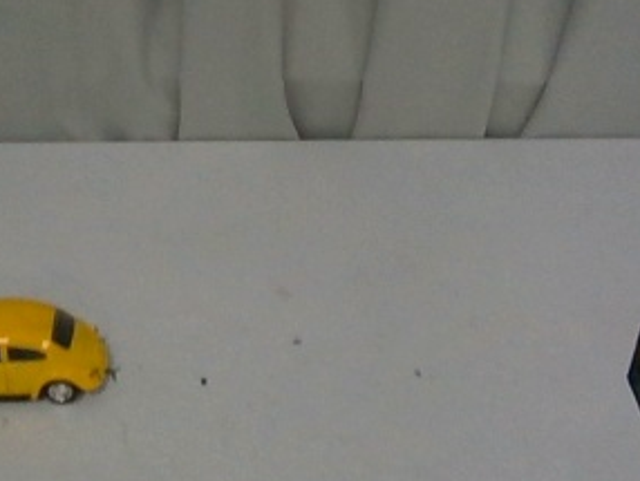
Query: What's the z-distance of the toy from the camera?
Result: Roughly 40.6 cm.
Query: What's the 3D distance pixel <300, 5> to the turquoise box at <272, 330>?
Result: This image doesn't seem to have a turquoise box in it.
